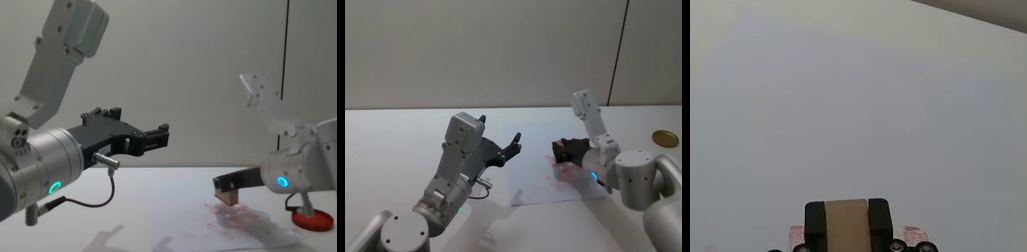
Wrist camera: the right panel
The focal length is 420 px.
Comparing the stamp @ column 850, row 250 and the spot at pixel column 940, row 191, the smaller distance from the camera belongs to the stamp @ column 850, row 250.
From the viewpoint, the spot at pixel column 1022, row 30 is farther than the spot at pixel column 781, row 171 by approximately 0.102 meters.
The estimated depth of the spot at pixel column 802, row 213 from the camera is 0.222 meters.
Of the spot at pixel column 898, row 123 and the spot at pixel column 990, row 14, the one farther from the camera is the spot at pixel column 990, row 14.
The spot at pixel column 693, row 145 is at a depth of 0.241 meters.
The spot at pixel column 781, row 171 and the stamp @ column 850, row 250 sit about 0.094 meters from each other.
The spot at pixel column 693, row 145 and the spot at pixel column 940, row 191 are 0.144 meters apart.
